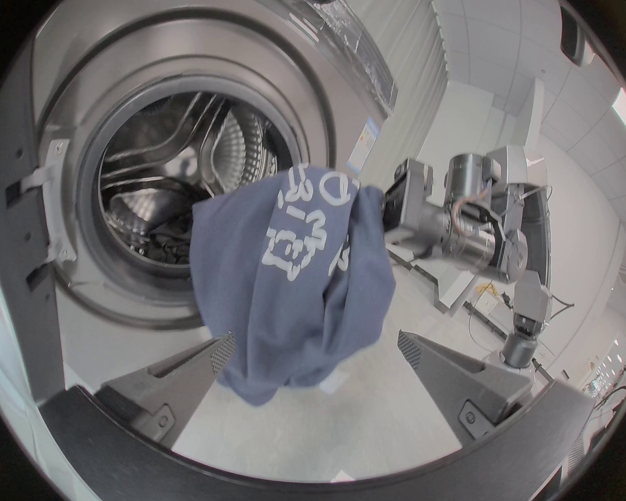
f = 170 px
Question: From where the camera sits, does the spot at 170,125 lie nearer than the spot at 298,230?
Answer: Nope.

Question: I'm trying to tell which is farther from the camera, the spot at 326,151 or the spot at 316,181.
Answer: That's the spot at 326,151.

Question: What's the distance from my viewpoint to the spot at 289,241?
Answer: It's roughly 13.1 cm from the lens.

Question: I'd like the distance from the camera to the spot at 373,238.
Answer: Roughly 12.7 cm from the viewpoint.

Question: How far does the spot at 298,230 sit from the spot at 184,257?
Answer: Close to 34.4 cm.

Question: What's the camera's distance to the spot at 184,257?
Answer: Maybe 33.5 cm.

